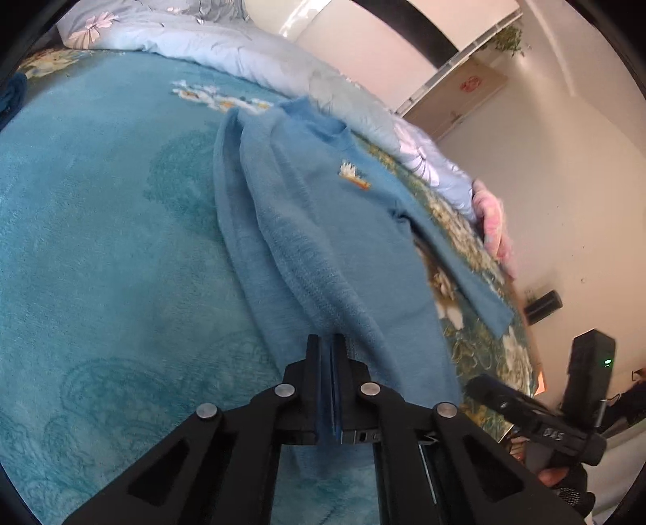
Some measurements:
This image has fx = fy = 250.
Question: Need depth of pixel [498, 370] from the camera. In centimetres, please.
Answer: 34.8 centimeters.

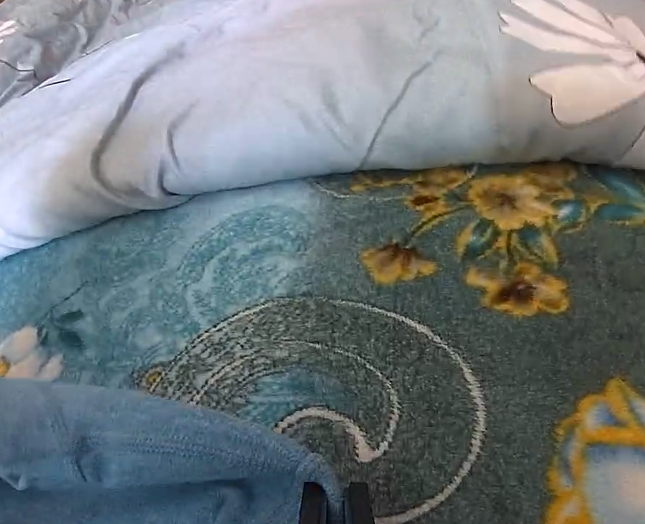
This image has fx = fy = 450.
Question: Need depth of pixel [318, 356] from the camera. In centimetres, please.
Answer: 17.2 centimeters.

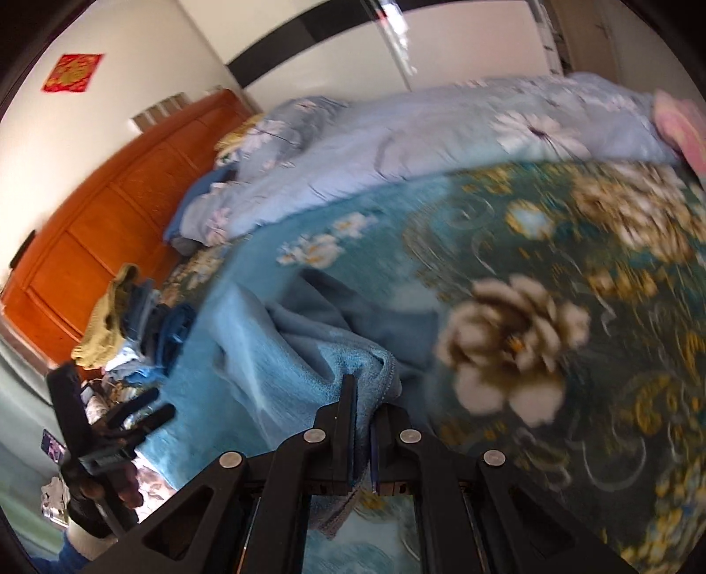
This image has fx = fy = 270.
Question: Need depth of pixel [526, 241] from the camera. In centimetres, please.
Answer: 29.3 centimeters.

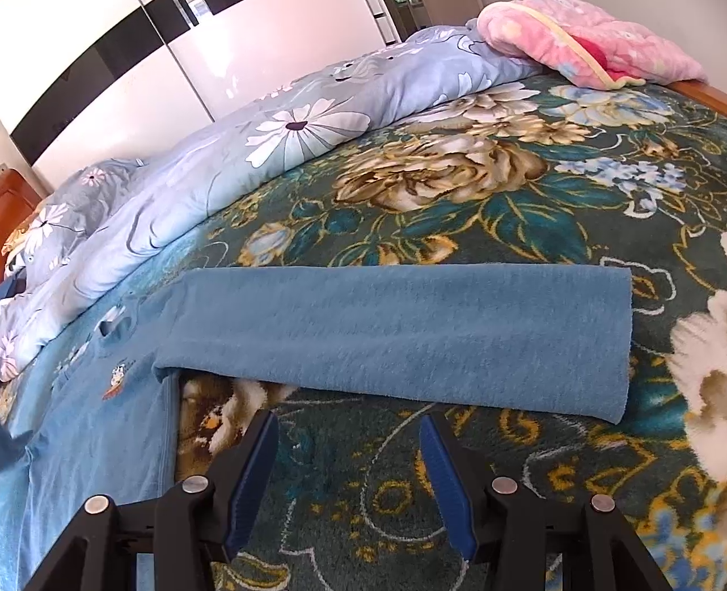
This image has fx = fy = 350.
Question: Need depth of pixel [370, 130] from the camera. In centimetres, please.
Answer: 48.2 centimeters.

